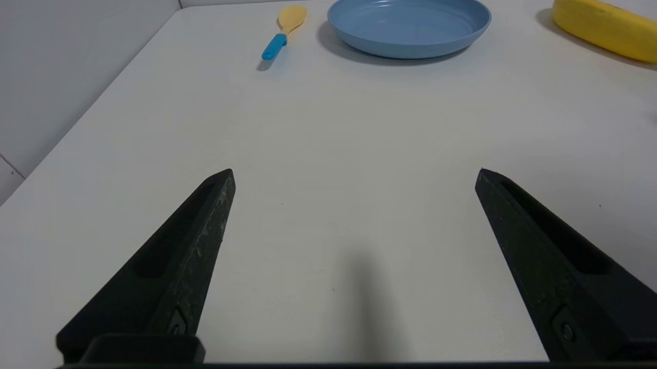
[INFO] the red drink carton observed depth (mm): not in frame
